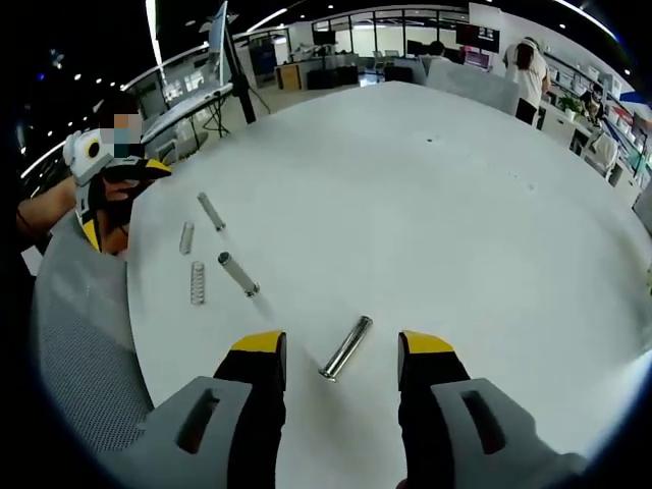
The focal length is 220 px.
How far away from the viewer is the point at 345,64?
12.416ft

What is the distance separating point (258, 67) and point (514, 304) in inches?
247.03

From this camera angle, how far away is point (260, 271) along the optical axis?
21.6cm

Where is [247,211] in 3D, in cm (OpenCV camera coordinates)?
(-12.2, -4.2, 28.2)

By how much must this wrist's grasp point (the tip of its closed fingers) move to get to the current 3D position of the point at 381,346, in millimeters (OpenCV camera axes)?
(34, 23, 31)

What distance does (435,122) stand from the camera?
44.0cm

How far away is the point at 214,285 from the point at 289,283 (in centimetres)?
9.0

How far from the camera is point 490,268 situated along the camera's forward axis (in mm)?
185

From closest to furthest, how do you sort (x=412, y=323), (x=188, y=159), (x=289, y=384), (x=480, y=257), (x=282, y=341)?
(x=282, y=341) < (x=289, y=384) < (x=412, y=323) < (x=480, y=257) < (x=188, y=159)

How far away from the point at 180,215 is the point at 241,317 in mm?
245

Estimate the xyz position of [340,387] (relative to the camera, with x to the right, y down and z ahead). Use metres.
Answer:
(0.005, 0.113, 0.139)

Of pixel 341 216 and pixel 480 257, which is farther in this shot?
pixel 341 216

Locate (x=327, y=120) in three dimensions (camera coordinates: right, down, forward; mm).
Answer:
(-18, -301, 481)

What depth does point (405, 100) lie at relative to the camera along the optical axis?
1.922 feet

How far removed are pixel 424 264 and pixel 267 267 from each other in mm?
160

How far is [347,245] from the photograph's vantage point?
0.740ft

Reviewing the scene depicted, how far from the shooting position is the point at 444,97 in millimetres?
649

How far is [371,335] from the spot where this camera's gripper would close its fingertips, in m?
0.049

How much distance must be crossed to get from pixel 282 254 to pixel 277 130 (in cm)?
39.1

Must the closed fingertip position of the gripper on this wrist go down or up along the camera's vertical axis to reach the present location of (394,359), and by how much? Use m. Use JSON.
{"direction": "down", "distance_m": 0.032}

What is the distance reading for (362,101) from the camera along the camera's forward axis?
586 mm

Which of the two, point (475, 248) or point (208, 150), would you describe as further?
point (208, 150)

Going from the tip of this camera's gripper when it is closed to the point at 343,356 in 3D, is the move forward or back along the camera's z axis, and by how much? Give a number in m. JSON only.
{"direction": "forward", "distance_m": 0.027}

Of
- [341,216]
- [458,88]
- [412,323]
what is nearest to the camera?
[412,323]

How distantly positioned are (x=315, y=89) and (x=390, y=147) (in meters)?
4.703

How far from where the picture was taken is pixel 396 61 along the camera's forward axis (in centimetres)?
326.1

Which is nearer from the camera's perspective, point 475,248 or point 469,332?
point 469,332
